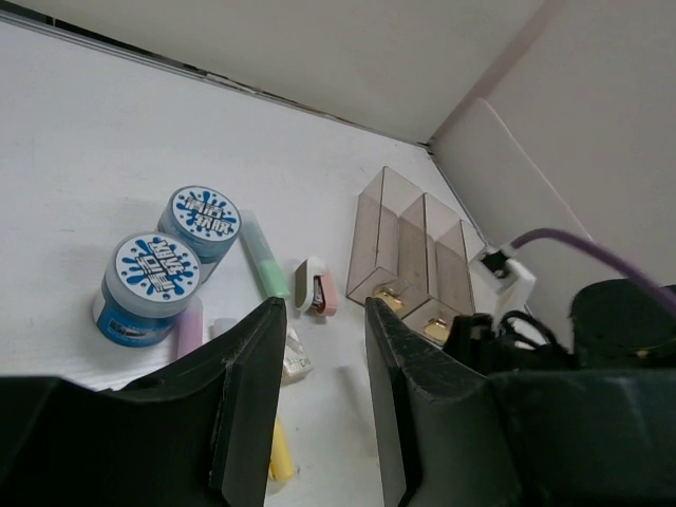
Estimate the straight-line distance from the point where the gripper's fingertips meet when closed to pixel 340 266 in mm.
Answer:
372

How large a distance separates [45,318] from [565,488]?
1.151ft

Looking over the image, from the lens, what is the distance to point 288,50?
635 millimetres

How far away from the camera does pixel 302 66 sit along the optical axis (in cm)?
66.8

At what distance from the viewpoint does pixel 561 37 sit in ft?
2.545

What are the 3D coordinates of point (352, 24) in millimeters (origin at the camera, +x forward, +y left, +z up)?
(643, -18, 368)

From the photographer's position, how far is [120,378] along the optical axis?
30.1 centimetres

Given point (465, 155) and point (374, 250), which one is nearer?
point (374, 250)

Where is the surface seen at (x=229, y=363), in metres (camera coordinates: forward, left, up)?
(0.085, 0.023, -0.021)

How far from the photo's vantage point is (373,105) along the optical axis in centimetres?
80.6

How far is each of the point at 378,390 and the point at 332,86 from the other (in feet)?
2.335

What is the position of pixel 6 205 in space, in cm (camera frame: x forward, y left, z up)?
(32.4, 26.5, 4.3)

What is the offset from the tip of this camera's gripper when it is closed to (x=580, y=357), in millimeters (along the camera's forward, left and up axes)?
(102, -153, -44)

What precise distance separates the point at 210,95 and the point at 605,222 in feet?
2.253

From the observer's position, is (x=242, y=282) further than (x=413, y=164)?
No

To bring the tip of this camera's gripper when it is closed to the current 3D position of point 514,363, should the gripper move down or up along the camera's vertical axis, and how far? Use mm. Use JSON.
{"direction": "down", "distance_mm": 62}

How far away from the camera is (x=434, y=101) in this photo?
86.9 cm

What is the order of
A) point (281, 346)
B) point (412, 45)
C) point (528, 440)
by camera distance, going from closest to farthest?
point (528, 440)
point (281, 346)
point (412, 45)

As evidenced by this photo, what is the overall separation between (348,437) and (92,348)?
0.231 m

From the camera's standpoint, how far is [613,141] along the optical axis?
28.17 inches

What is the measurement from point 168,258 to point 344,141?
489 mm

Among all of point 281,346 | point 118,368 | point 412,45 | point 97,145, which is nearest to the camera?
point 281,346

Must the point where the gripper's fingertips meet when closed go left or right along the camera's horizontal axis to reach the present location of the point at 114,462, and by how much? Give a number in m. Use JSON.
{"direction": "left", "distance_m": 0.019}

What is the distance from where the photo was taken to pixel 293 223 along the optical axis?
1.694 feet

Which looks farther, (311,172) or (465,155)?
(465,155)

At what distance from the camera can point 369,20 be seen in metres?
0.650

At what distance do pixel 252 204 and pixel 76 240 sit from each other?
197 millimetres
